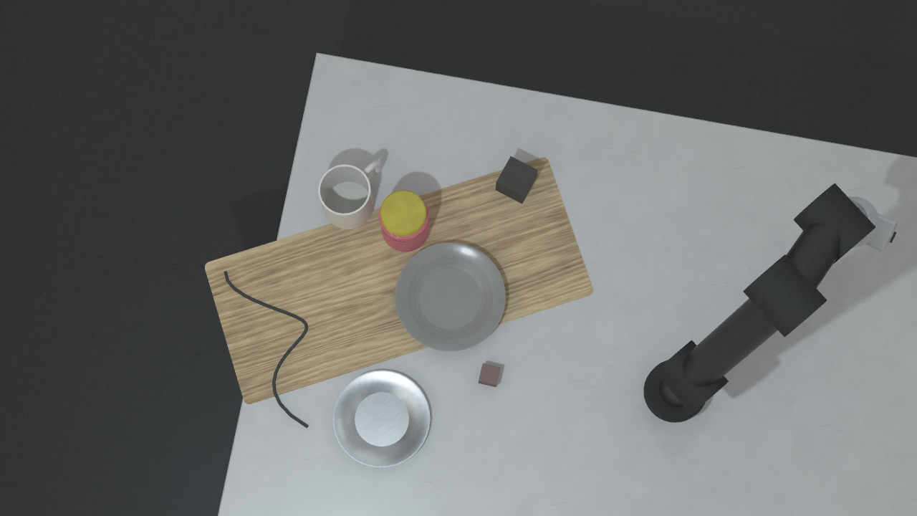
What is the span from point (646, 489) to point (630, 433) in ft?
0.29

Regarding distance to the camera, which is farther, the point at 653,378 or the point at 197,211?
the point at 197,211

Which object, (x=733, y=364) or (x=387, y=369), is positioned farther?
(x=387, y=369)

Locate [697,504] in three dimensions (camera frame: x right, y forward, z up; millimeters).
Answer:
(366, 2306, -379)

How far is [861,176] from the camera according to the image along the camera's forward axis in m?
2.42

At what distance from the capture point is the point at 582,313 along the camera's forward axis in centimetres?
236.9

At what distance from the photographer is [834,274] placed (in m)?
2.38

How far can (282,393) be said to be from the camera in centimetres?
234.1

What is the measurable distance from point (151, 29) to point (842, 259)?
152.4 centimetres

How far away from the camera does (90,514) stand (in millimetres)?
2913

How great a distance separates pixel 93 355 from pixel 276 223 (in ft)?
1.46

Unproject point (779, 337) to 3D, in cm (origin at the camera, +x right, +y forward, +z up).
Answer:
(50.4, 236.1, -12.4)

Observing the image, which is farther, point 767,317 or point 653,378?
point 653,378

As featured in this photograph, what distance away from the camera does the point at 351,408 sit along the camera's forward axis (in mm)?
2329

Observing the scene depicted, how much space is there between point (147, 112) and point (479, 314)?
106.0 cm

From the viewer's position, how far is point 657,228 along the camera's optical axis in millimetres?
2398

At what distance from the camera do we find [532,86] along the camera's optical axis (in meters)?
3.10
